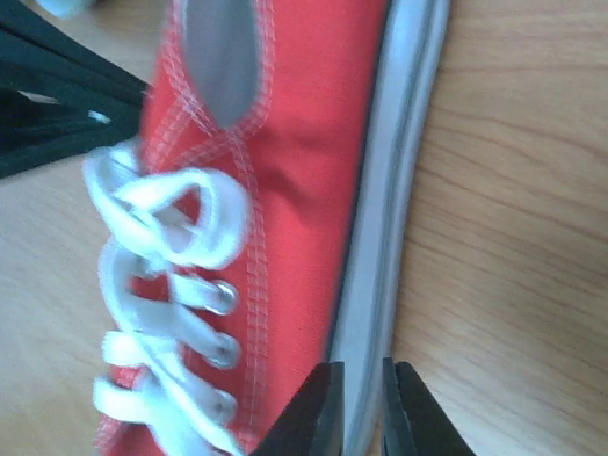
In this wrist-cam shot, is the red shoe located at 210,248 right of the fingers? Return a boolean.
false
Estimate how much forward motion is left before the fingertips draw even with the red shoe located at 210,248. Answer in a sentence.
The approach depth from the fingertips to the red shoe located at 210,248 is about 2.7 cm.
